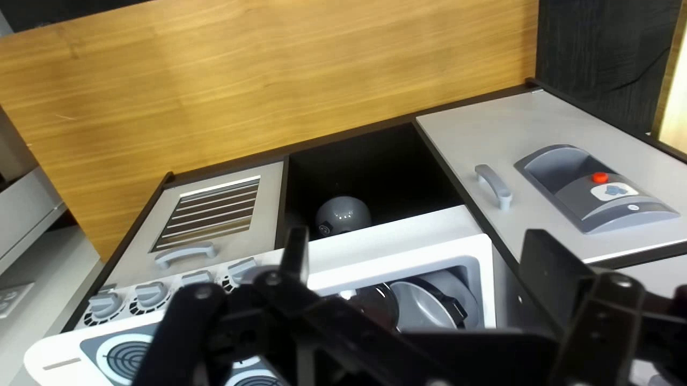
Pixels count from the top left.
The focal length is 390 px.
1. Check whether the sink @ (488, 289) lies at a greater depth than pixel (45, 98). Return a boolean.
false
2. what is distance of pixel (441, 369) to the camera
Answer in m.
approx. 0.074 metres
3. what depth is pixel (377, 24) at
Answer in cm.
approx. 82.5 centimetres
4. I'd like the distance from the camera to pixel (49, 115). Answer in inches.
approx. 35.3 inches
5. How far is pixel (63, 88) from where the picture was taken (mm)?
approx. 868 millimetres
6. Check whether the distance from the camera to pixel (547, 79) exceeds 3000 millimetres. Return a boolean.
false
